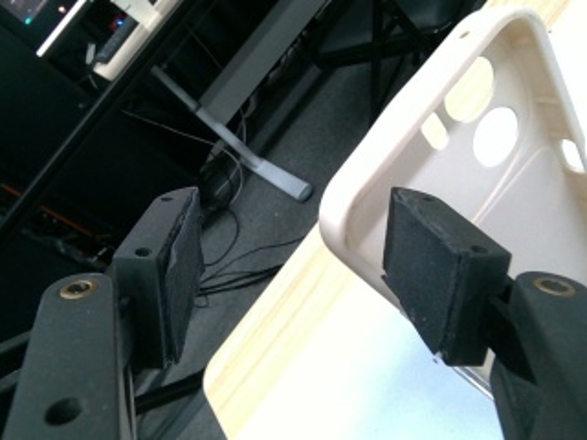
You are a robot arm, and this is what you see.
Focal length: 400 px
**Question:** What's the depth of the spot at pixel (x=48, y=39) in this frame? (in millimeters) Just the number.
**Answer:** 1148

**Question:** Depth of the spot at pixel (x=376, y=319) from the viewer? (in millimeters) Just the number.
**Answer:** 272

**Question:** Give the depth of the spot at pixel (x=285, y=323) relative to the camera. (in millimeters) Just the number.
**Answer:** 342

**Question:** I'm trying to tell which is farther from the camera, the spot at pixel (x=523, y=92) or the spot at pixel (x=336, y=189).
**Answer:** spot at pixel (x=523, y=92)

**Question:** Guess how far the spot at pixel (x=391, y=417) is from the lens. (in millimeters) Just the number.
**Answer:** 234

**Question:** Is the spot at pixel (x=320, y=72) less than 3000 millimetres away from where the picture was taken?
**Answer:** yep

